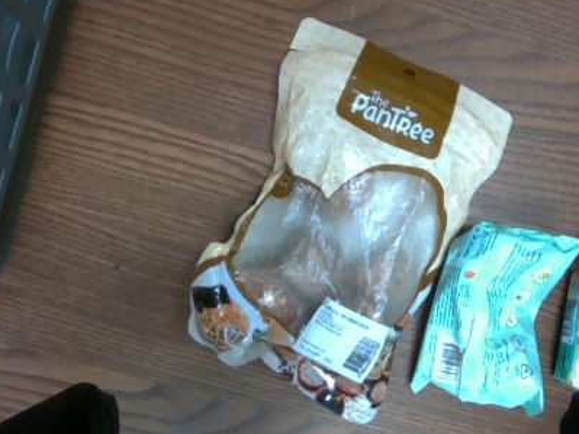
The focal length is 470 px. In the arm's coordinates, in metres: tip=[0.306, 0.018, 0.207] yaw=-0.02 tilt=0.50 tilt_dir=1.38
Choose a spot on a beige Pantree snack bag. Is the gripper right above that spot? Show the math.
Beige Pantree snack bag: pixel (309, 288)
Going straight down, the gripper lands at: (303, 314)
Error right in the picture ≈ 0.004 m
Error up in the picture ≈ 0.016 m
Picture right, in the arm's axes = (cos(yaw), sin(yaw)) = (cos(-0.02), sin(-0.02)) = (1.000, -0.020)
Picture up, in the arm's axes = (-sin(yaw), cos(yaw)) = (0.020, 1.000)
Move = error right × picture right + error up × picture up = 0.004 × (1.000, -0.020) + 0.016 × (0.020, 1.000) = (0.004, 0.016) m
New position = tip + move = (0.306, 0.018) + (0.004, 0.016) = (0.310, 0.034) m
Length of the move = √(0.004² + 0.016²) = 0.016 m
Lined up (within 0.02 m)? 0.016 < 0.02, so yes
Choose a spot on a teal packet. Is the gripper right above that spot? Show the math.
Teal packet: pixel (505, 266)
Going straight down, the gripper lands at: (303, 314)
Error right in the picture ≈ 0.122 m
Error up in the picture ≈ 0.029 m
Picture right, in the arm's axes = (cos(yaw), sin(yaw)) = (cos(-0.02), sin(-0.02)) = (1.000, -0.020)
Picture up, in the arm's axes = (-sin(yaw), cos(yaw)) = (0.020, 1.000)
Move = error right × picture right + error up × picture up = 0.122 × (1.000, -0.020) + 0.029 × (0.020, 1.000) = (0.123, 0.027) m
New position = tip + move = (0.306, 0.018) + (0.123, 0.027) = (0.429, 0.045) m
Length of the move = √(0.123² + 0.027²) = 0.126 m
Lined up (within 0.02 m)? 0.126 ≥ 0.02, so no
